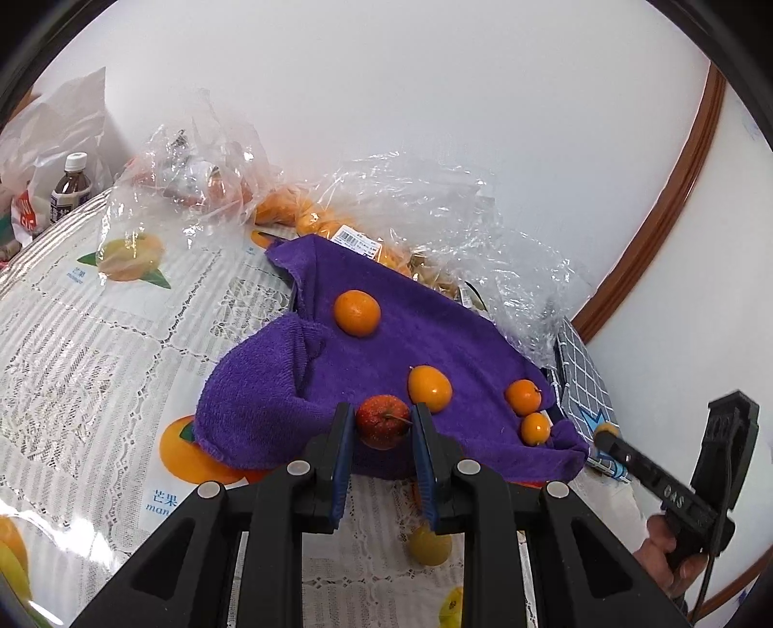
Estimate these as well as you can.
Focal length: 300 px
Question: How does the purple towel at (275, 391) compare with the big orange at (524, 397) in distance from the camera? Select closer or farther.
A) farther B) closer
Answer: B

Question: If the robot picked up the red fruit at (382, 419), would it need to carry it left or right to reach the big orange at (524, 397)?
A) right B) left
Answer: A

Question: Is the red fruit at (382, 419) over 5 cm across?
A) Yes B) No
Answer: B

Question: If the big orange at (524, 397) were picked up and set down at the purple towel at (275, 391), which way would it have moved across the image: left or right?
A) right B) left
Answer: B

